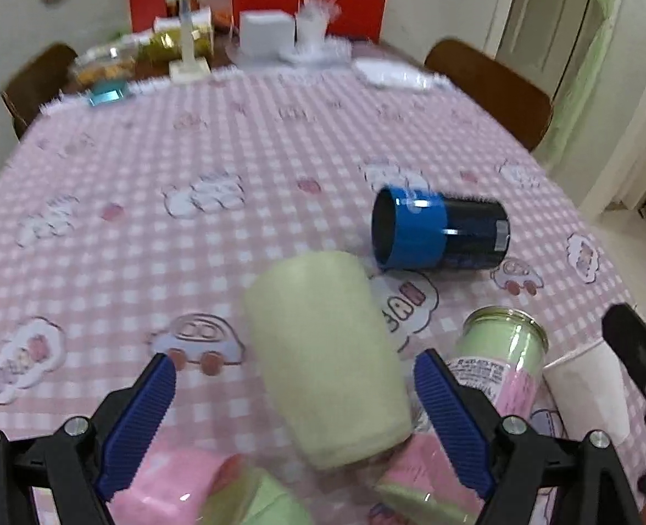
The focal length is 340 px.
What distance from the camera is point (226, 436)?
0.185 meters

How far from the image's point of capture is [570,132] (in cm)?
158.7

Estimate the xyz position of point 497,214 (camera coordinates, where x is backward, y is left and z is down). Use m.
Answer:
(-0.256, -0.148, -0.040)

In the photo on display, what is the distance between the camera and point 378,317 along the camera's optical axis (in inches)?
7.25

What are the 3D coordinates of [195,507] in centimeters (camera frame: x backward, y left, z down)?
(-10.9, 5.2, 10.5)

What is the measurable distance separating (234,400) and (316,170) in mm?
254

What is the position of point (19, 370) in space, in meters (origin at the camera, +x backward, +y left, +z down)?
(-0.171, 0.232, 0.085)

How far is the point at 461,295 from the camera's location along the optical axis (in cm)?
28.2

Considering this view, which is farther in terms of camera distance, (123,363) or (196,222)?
(196,222)

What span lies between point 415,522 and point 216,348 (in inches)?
7.08

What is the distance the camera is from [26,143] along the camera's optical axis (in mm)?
348

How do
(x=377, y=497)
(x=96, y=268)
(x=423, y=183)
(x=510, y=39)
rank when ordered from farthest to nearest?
(x=510, y=39) > (x=423, y=183) > (x=96, y=268) > (x=377, y=497)

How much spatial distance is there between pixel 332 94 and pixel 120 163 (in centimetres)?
34.2

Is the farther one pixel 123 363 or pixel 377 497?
pixel 123 363

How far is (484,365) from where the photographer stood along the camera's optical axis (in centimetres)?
17.0

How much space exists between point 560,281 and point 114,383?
0.432m

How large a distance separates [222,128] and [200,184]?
0.394 feet

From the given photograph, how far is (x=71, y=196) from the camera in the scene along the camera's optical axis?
0.291 m

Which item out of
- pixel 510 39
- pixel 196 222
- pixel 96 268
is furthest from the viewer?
pixel 510 39

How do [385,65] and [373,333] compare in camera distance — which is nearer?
[373,333]

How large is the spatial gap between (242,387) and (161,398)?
0.117 m

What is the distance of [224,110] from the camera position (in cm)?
43.0

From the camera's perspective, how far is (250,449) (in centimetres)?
18.2
